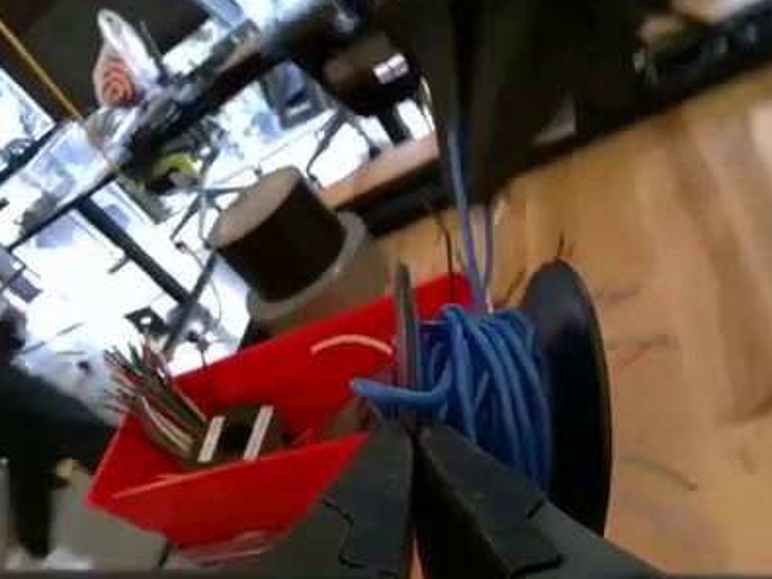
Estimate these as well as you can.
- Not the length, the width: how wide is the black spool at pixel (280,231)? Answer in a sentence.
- From the image, the width of the black spool at pixel (280,231) is estimated at 92 mm.
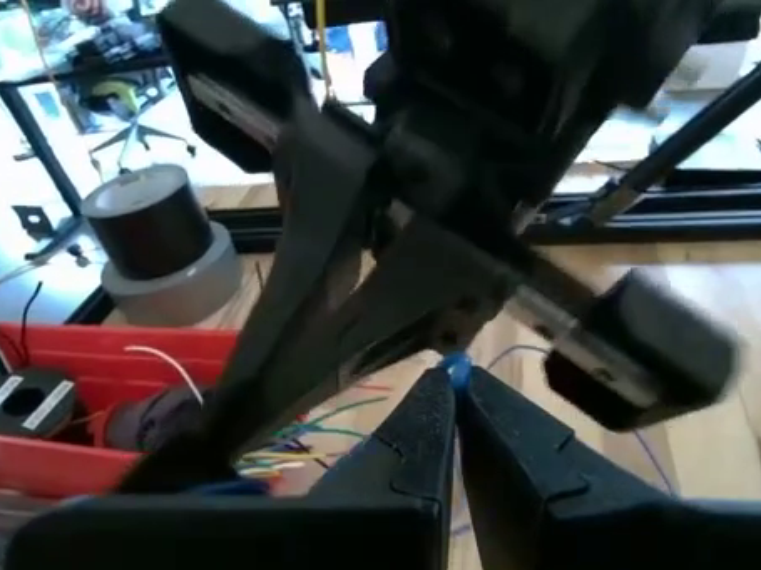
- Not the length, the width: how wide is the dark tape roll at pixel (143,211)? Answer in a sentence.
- From the image, the width of the dark tape roll at pixel (143,211) is estimated at 98 mm.
